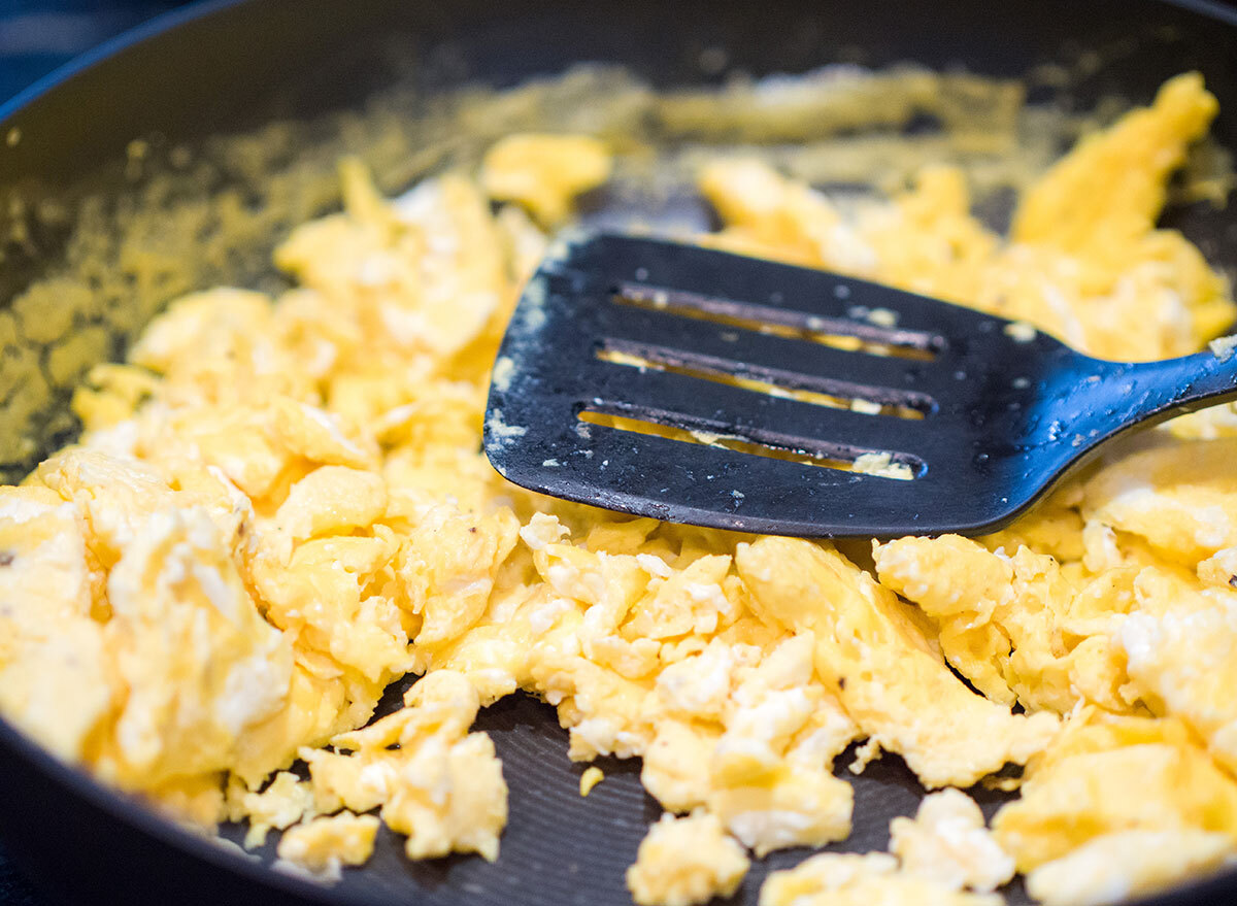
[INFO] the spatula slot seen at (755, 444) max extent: 5.5 cm
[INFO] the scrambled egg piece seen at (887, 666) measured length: 4.9 cm
